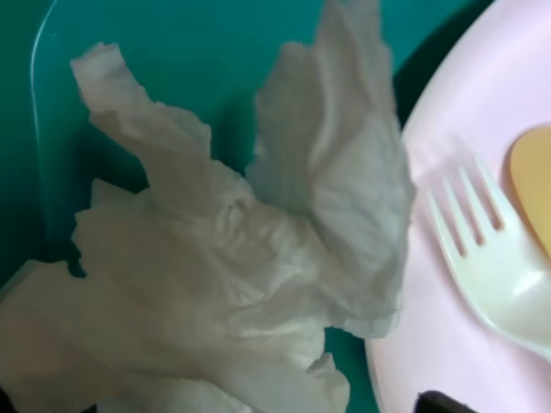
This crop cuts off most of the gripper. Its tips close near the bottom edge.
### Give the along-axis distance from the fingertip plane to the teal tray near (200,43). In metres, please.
0.060m forward.

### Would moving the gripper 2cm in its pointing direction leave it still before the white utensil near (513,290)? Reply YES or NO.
YES.

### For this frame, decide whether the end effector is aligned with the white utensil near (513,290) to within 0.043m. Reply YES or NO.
NO.

